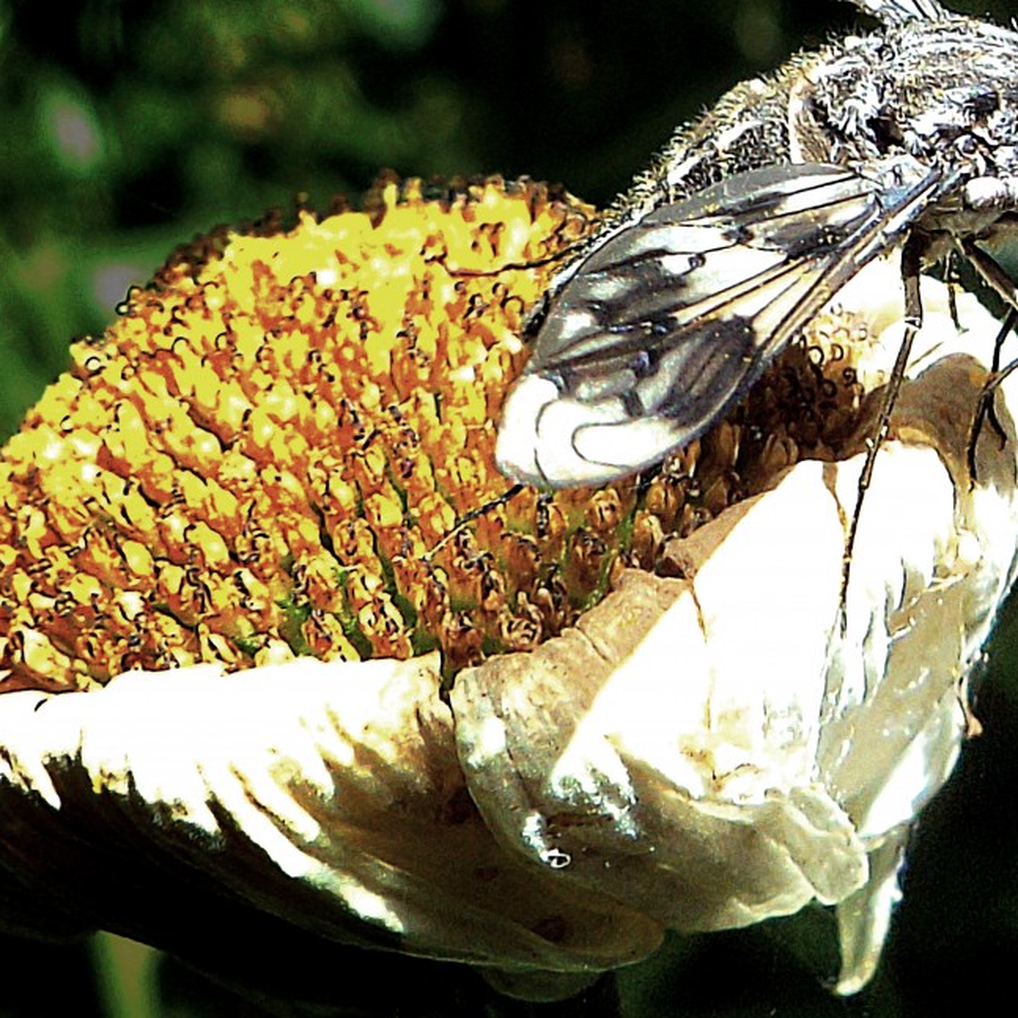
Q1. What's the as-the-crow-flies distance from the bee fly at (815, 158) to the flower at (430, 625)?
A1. 1.3 cm

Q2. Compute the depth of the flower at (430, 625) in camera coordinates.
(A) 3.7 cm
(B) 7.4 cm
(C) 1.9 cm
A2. (B)

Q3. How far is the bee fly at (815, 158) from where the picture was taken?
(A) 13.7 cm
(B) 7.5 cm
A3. (B)

